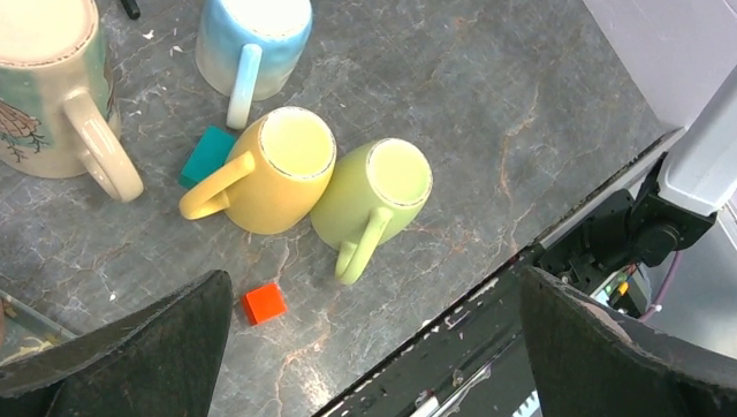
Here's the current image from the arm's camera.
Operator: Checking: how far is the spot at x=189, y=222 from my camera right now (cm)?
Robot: 40.5 cm
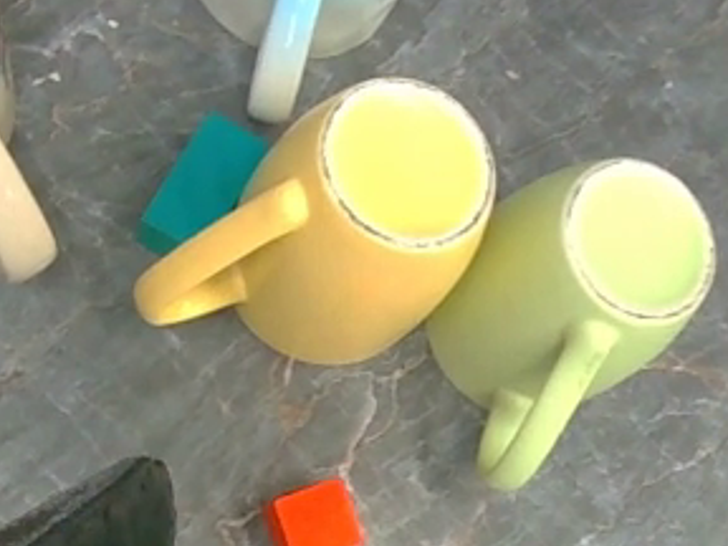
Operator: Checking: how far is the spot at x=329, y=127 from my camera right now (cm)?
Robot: 33.0 cm
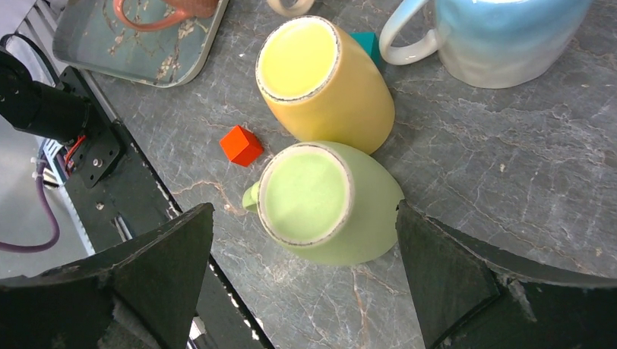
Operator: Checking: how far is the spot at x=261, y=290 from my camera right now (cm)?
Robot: 28.6 cm
